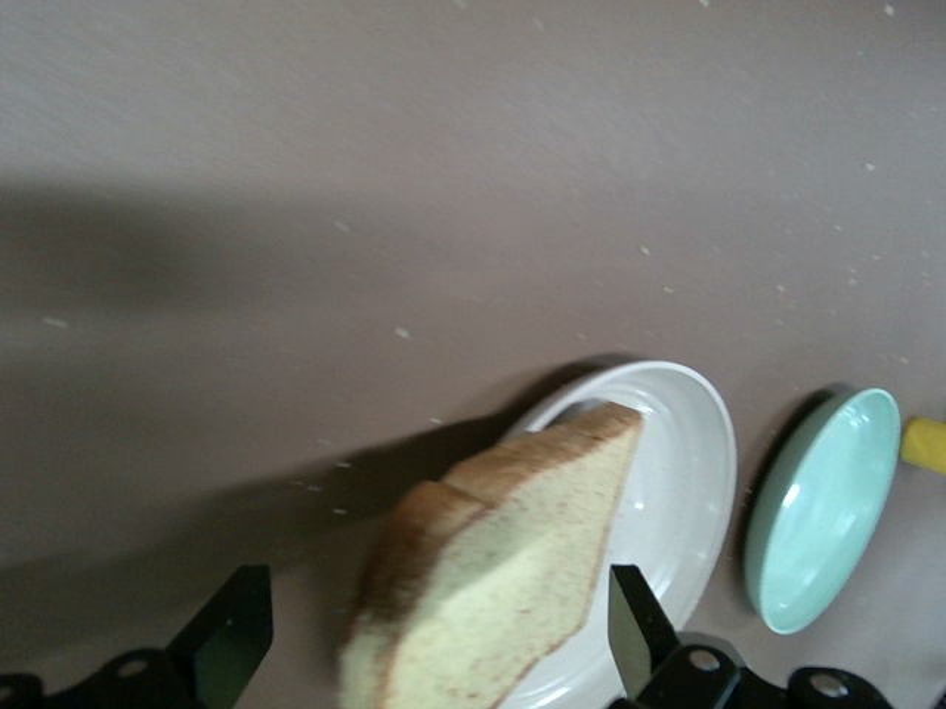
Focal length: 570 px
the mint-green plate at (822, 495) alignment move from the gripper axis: Right: 0.292 m, down: 0.074 m
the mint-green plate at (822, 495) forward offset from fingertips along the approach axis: 0.296 m
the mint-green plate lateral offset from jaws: Right: 0.292 m
